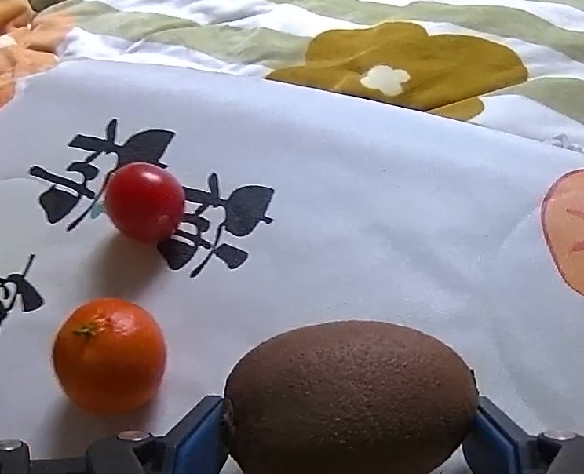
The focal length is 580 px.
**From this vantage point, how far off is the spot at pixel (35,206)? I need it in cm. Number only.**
25.3

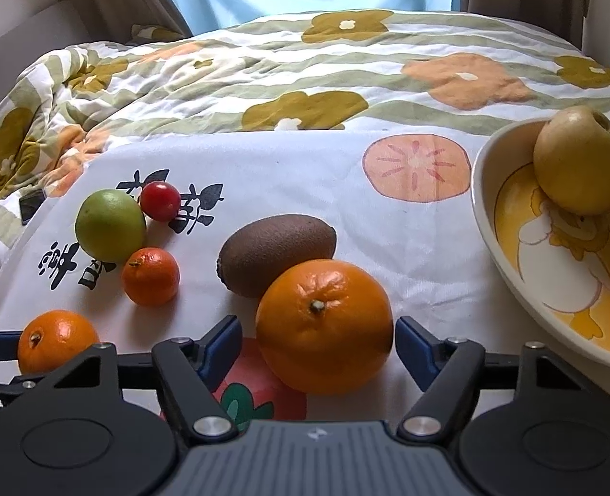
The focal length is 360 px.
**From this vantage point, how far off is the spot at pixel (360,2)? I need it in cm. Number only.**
120.7

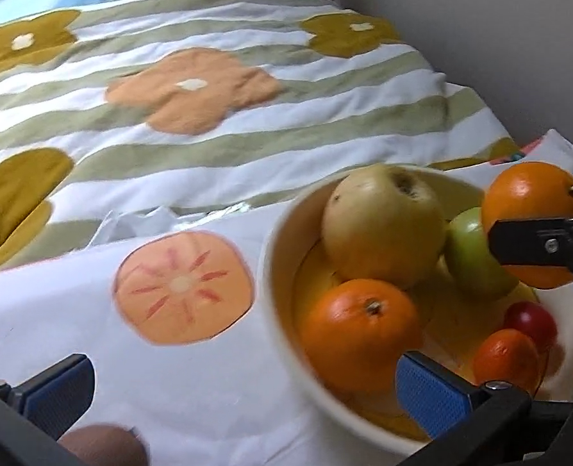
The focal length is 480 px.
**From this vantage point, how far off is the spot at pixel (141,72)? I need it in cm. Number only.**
80.5

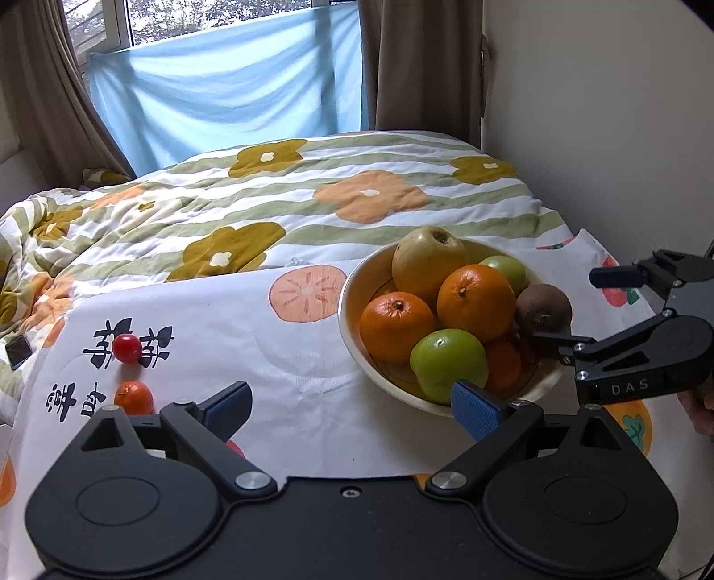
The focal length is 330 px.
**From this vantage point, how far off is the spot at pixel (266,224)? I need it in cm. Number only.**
75.8

